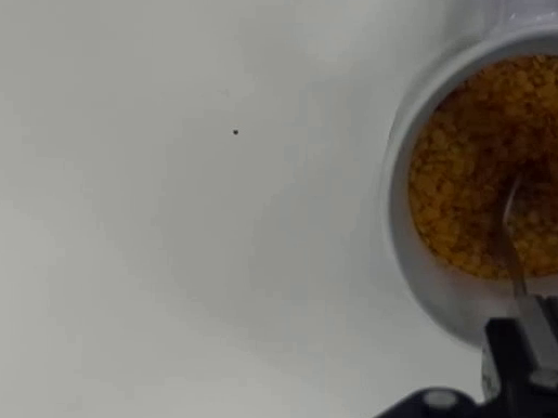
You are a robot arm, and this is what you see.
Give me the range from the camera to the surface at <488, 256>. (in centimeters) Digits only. 24.2
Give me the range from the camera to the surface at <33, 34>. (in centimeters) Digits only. 29.7
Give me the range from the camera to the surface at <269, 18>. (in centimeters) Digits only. 28.1
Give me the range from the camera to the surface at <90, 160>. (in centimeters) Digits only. 30.5
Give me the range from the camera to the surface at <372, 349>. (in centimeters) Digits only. 30.5
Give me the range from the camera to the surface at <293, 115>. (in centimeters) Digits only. 28.8
